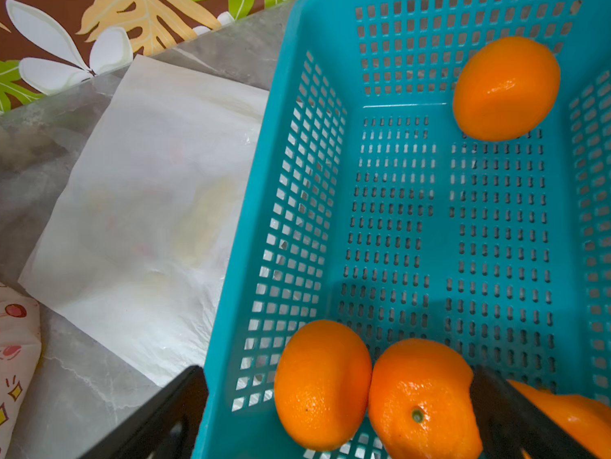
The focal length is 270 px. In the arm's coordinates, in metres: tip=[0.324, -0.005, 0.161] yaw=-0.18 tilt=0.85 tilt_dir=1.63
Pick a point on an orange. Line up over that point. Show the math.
Orange: pixel (510, 77)
Spot straight below the gripper: (376, 358)
Gap right in the picture ≈ 0.109 m
Gap up in the picture ≈ 0.179 m
Picture right, in the arm's axes = (cos(yaw), sin(yaw)) = (cos(-0.18), sin(-0.18)) = (0.984, -0.179)
Picture up, in the arm's axes = (-sin(yaw), cos(yaw)) = (0.179, 0.984)
Move = gap right * picture right + gap up * picture up = 0.109 * (0.984, -0.179) + 0.179 * (0.179, 0.984) = (0.139, 0.157) m
Target = tip + move = (0.324, -0.005) + (0.139, 0.157) = (0.463, 0.152) m
Distance to move = sqrt(0.139^2 + 0.157^2) = 0.210 m
Lined up to begin with (within 0.02 m)? 0.210 >= 0.02, so no
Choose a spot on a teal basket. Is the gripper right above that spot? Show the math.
Teal basket: pixel (540, 250)
Spot straight below the gripper: (376, 358)
Gap right in the picture ≈ 0.131 m
Gap up in the picture ≈ 0.076 m
Picture right, in the arm's axes = (cos(yaw), sin(yaw)) = (cos(-0.18), sin(-0.18)) = (0.984, -0.179)
Picture up, in the arm's axes = (-sin(yaw), cos(yaw)) = (0.179, 0.984)
Move = gap right * picture right + gap up * picture up = 0.131 * (0.984, -0.179) + 0.076 * (0.179, 0.984) = (0.143, 0.051) m
Target = tip + move = (0.324, -0.005) + (0.143, 0.051) = (0.467, 0.046) m
Distance to move = sqrt(0.143^2 + 0.051^2) = 0.152 m
Lined up (within 0.02 m)? 0.152 >= 0.02, so no
